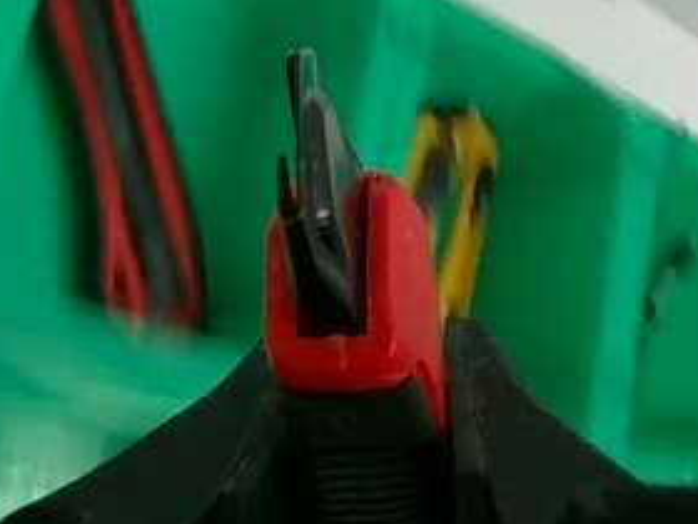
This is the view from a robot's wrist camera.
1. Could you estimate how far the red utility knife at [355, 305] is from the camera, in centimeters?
9.8 cm
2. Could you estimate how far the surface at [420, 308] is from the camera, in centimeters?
10.7 cm
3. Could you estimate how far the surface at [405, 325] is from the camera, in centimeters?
10.1 cm
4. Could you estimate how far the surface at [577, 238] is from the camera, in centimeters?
37.6 cm
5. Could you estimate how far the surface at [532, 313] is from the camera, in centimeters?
38.4 cm
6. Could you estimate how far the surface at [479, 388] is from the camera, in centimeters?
11.0 cm
